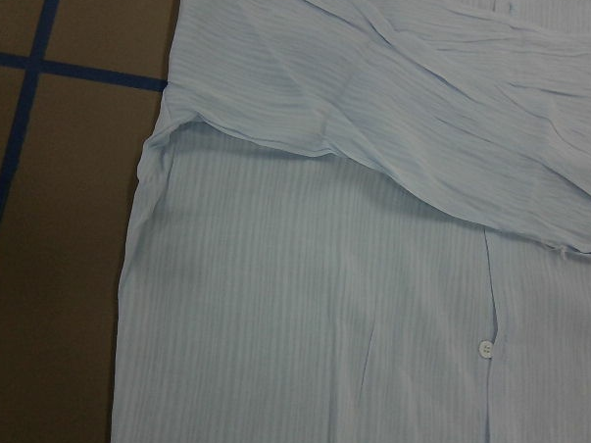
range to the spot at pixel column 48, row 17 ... 32.1 cm.
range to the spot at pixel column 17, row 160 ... 29.6 cm.
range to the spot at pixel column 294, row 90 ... 34.8 cm.
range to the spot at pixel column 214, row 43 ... 34.3 cm.
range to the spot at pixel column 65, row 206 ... 29.6 cm.
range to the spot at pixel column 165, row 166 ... 31.4 cm.
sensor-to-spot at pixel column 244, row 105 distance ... 33.7 cm.
